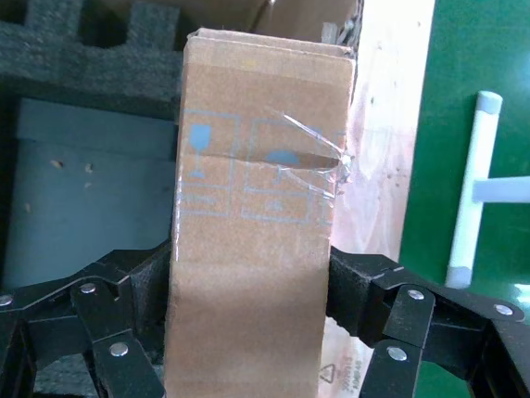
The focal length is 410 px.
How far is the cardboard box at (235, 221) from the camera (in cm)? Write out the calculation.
Real size ≈ 4.9 cm
Edges: (174, 217), (330, 228)
Size in the image = √((330 - 174)² + (228 - 217)²) = 156 px
Depth = focal length × real size / size in the image = 410 × 4.9 / 156 = 12.9 cm
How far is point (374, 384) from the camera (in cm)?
7.9
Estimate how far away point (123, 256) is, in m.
0.127
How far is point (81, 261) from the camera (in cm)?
44.3
